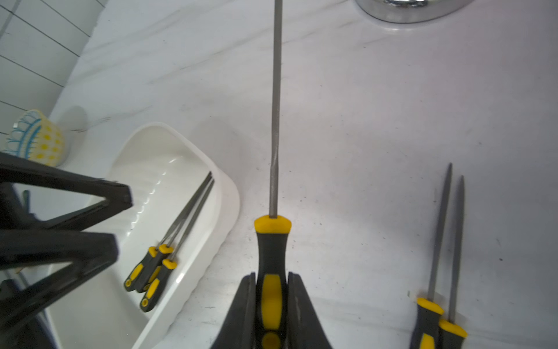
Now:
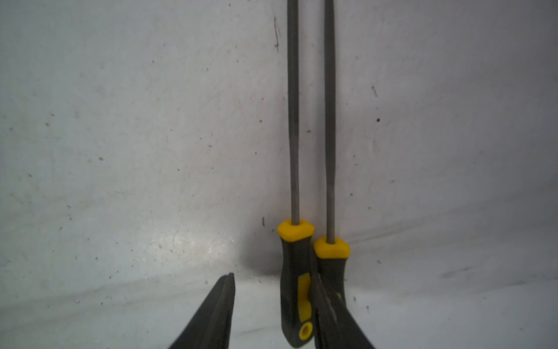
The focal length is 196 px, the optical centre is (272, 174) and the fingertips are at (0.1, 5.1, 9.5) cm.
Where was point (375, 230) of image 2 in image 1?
[495, 333]
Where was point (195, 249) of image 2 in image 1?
[358, 293]
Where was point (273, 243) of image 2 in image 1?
[413, 310]
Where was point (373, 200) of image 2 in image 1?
[494, 310]
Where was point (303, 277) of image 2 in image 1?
[427, 337]
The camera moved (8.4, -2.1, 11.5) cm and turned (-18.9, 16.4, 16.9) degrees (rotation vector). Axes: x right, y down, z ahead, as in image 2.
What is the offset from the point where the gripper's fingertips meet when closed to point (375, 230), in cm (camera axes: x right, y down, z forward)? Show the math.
Same point in image 1: (495, 333)
Lens distortion: small, but non-square pixels can throw off triangulation
Depth by eye ≈ 10.3 cm
Right of the camera ≈ 5.4 cm
Down from the camera ≈ 2.7 cm
Offset = (right, down, depth) - fingertips = (5.4, 2.7, 10.3) - (0.1, 5.1, 9.5) = (5.3, -2.4, 0.8) cm
Would the fingertips close on that exact spot? no
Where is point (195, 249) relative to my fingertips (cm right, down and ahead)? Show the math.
Same point in image 1: (358, 293)
Lens distortion: small
Corrected for the turn = (358, 293) rotated by (18.9, -16.4, -16.9) degrees = (308, 195)
Parallax in x = 308 - 195 = 113 px
Pixels from centre = 308 - 272 = 36 px
Depth = (focal length * move right - pixels from centre * move ahead) / parallax = (196 * 8.4 - 36 * 11.5) / 113 = (1646.4 - 414) / 113 = 1232.4 / 113 = 10.9 cm
Right of the camera ≈ -4.3 cm
Down from the camera ≈ 4.0 cm
Offset = (right, down, depth) - fingertips = (-4.3, 4.0, 10.9) - (0.1, 5.1, 9.5) = (-4.4, -1.1, 1.4) cm
Would the fingertips close on that exact spot? no
